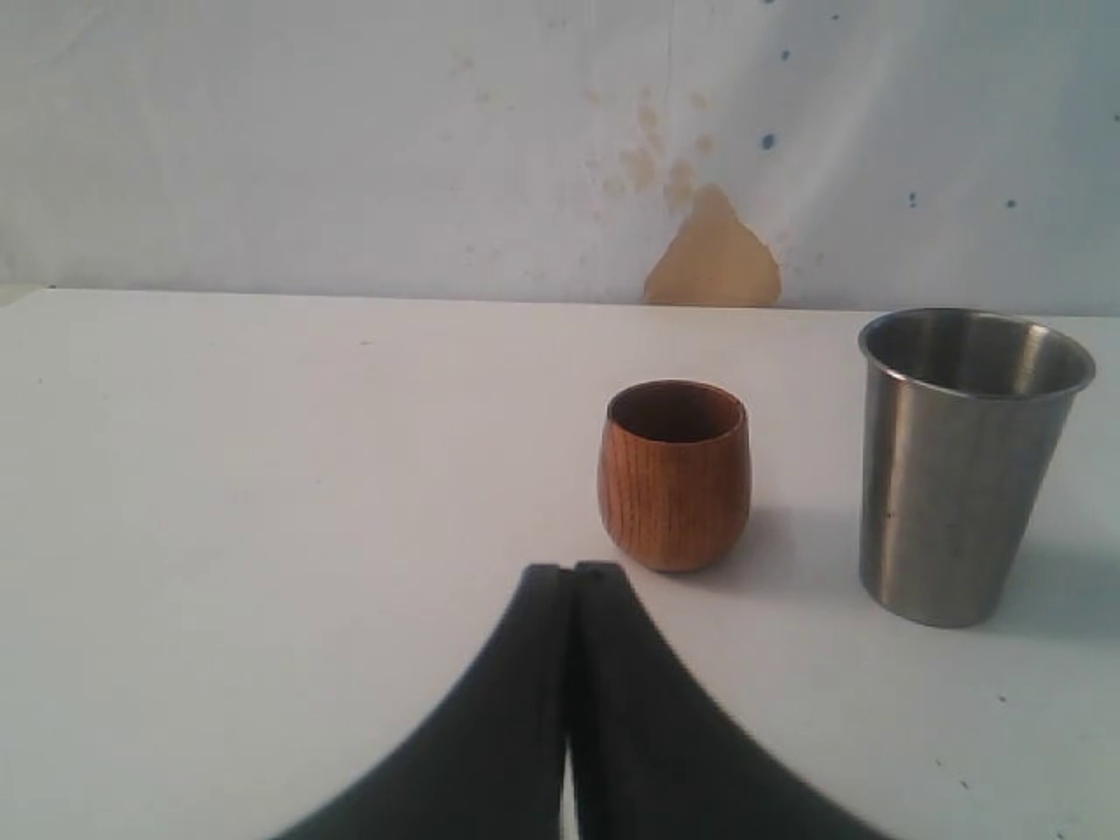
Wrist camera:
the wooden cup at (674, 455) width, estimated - 72 millimetres.
